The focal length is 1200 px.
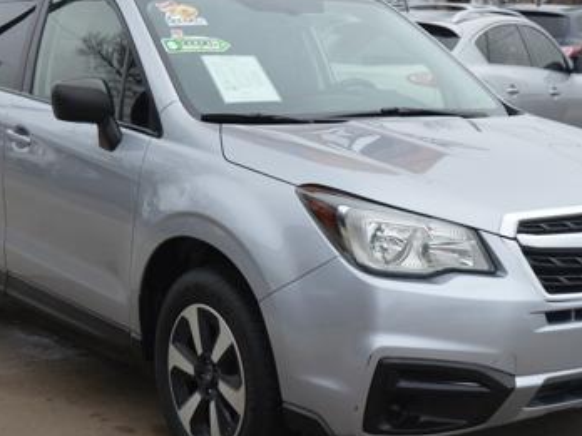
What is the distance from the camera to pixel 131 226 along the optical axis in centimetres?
430

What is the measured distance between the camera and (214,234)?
3879 mm

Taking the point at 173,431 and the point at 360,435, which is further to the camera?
the point at 173,431

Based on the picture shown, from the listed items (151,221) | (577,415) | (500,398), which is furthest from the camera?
(577,415)

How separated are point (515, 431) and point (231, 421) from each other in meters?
1.33

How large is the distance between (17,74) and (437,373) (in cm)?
265

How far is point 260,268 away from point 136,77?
117 centimetres

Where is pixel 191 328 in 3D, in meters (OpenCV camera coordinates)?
(-0.33, 0.37, 4.04)

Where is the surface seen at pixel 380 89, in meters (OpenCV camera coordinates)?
(0.36, -0.52, 4.83)

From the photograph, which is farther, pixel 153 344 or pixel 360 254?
pixel 153 344

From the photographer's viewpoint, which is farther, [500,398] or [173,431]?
[173,431]

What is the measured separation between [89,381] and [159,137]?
146cm

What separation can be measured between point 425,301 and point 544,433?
1.51 metres

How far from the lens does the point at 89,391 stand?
511 cm

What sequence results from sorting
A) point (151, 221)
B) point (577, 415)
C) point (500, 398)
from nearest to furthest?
point (500, 398) → point (151, 221) → point (577, 415)

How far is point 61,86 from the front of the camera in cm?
432

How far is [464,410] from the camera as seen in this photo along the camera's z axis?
353 cm

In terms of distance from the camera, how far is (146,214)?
13.8ft

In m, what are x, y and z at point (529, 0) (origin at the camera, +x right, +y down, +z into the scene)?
(15.06, -13.74, 75.66)

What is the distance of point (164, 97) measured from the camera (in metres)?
4.32

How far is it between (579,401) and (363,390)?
0.70m

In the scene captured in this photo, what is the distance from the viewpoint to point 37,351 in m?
5.70

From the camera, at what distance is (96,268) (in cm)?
454
